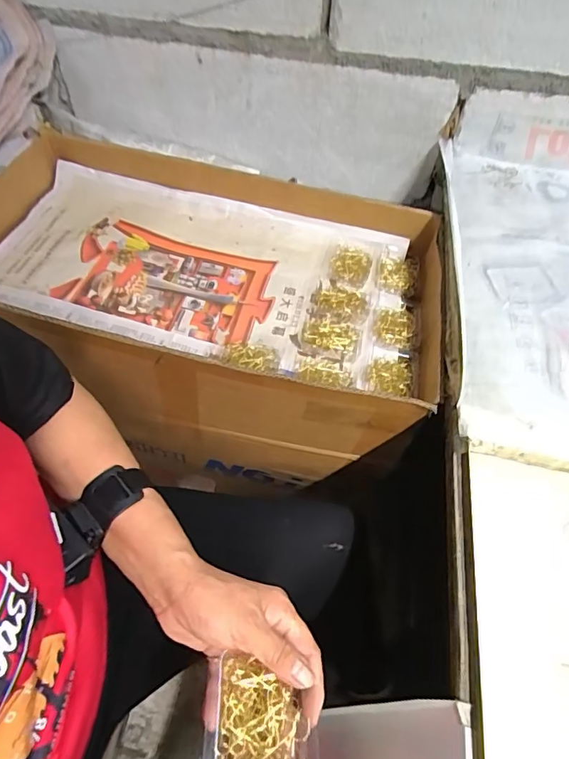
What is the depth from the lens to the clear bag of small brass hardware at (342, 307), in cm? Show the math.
Edges: (311, 299), (367, 310)
Actual span parallel to the image plane ≈ 7.6 cm
Span in the image = √((367 - 311)² + (310 - 299)²) = 57 px
Focal length ≈ 460 px
Depth = focal length × actual span / span in the image = 460 × 7.6 / 57 = 61.3 cm
